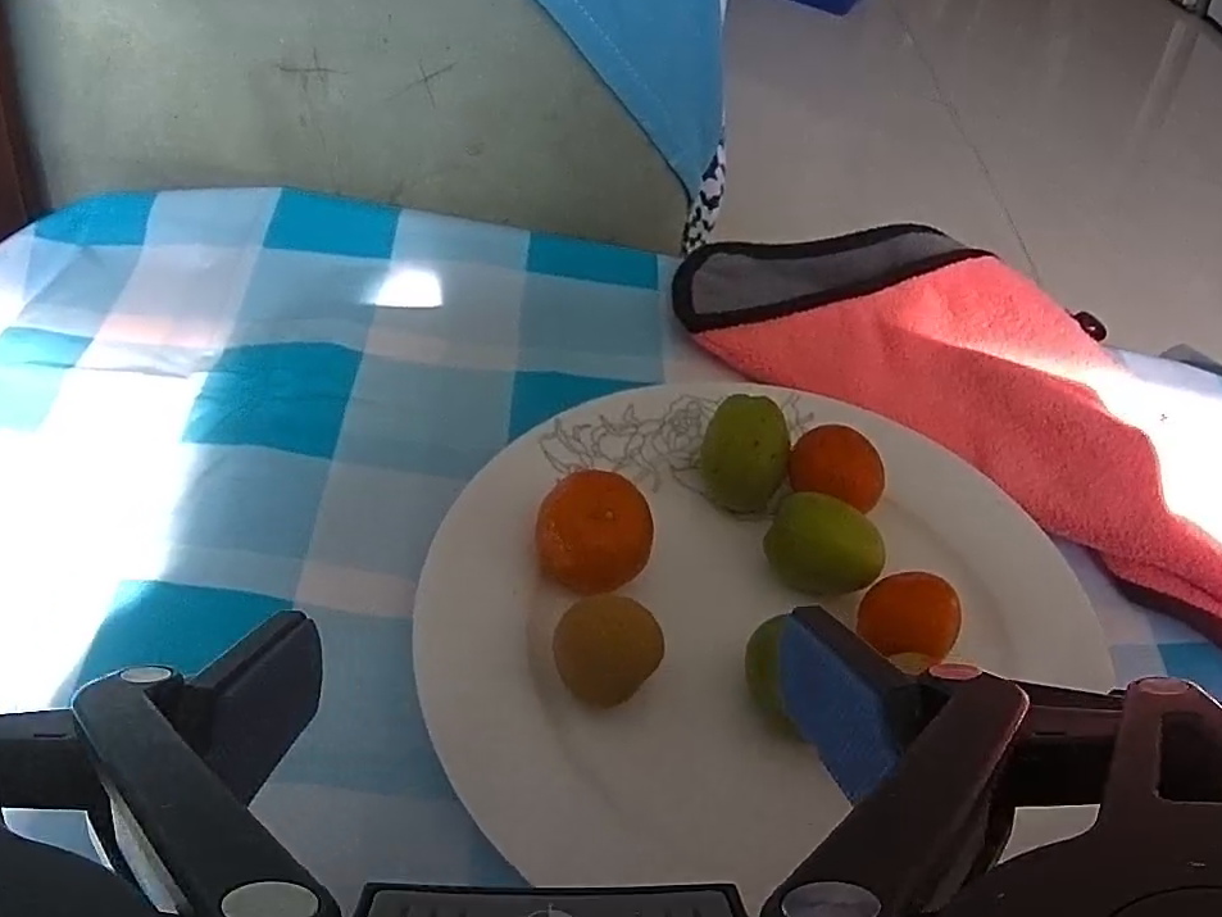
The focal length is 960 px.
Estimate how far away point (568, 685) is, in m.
0.24
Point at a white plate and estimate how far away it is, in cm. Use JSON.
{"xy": [668, 786], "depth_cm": 22.3}
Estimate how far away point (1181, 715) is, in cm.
8.0
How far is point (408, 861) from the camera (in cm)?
20.7
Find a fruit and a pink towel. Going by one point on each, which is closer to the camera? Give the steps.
Fruit: at (590, 520), depth ≈ 25.6 cm
Pink towel: at (904, 323), depth ≈ 35.3 cm
Comparison: 25.6 < 35.3
Closer to the camera: fruit
